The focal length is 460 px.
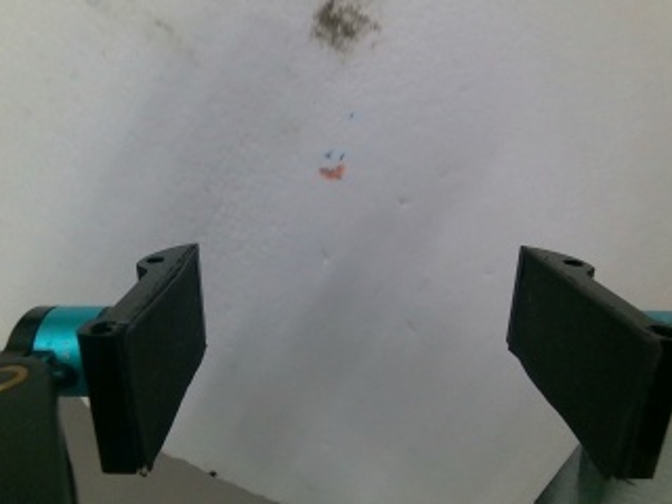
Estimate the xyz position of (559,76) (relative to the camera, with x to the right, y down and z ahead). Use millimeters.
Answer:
(82, -64, 171)

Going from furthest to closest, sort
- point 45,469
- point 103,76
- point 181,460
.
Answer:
point 181,460 → point 103,76 → point 45,469

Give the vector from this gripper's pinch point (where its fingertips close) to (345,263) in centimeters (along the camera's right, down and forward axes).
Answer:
(0.0, -0.3, 6.5)

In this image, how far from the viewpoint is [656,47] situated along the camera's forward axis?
170 millimetres

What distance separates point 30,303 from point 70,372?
131 mm

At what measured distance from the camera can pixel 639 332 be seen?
71mm

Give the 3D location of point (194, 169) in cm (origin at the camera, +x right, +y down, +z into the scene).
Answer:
(-5.4, -3.2, 17.2)

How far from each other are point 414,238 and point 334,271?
0.110 feet

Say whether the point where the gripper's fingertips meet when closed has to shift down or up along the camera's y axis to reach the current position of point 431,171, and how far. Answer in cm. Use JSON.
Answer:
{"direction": "up", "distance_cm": 3.8}

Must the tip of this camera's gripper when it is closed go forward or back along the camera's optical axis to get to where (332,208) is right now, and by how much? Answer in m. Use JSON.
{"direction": "forward", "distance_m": 0.062}

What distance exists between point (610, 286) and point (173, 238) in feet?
0.563

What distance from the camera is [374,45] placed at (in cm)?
16.7

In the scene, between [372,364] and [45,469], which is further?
[372,364]

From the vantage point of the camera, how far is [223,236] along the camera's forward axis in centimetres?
17.6

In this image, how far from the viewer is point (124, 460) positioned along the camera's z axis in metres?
0.069

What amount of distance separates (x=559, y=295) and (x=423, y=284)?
9.1 centimetres

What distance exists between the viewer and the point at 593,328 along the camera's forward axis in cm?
8.0

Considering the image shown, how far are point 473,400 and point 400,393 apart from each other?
0.030 meters

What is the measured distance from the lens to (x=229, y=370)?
18.4cm

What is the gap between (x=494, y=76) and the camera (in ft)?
0.558

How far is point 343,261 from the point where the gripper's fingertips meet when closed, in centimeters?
6.5

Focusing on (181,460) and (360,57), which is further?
(181,460)

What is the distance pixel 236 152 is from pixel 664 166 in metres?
0.161

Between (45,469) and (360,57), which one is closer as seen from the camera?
(45,469)

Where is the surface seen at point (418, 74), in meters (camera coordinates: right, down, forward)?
(0.030, -0.065, 0.169)

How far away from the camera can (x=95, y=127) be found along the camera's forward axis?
16.9cm

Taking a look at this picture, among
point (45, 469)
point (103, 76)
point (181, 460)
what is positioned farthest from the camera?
point (181, 460)
